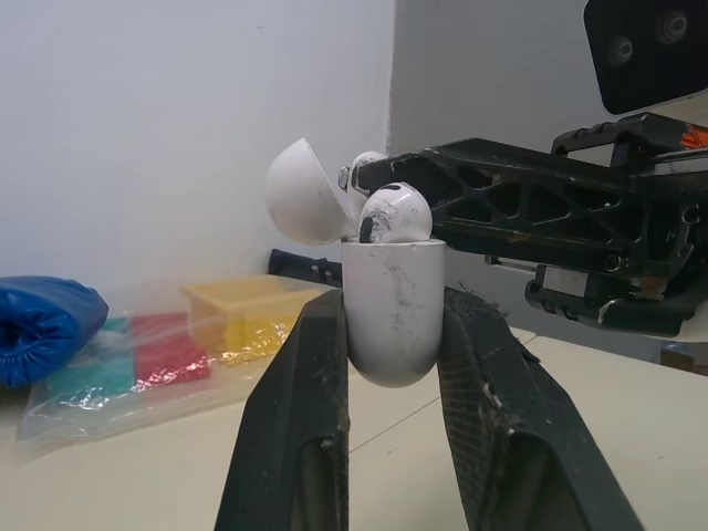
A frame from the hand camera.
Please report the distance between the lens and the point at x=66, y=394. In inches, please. Roughly 15.0 inches
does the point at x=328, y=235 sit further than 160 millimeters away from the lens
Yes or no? No
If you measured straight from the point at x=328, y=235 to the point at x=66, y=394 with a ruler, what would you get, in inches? Roughly 15.9 inches
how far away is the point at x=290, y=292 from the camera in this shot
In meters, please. Roughly 0.614 meters
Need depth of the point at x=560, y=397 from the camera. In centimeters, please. Roughly 6.4 centimeters
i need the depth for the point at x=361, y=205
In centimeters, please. Roughly 10.0 centimeters
